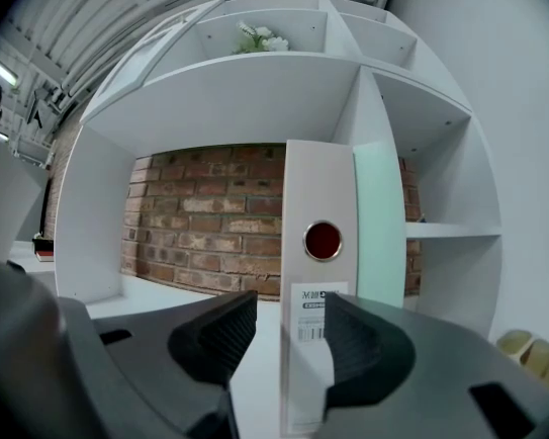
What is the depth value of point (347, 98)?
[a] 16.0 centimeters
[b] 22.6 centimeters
[b] 22.6 centimeters
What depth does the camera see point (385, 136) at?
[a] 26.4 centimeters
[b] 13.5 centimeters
[b] 13.5 centimeters
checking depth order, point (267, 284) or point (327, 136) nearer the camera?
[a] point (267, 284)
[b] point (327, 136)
[b] point (327, 136)
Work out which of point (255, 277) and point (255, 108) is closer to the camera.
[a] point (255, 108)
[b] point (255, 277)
[a] point (255, 108)
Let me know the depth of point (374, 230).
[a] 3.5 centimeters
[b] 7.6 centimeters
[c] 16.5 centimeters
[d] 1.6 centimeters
[c] 16.5 centimeters
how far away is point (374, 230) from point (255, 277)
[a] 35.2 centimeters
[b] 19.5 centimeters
[a] 35.2 centimeters
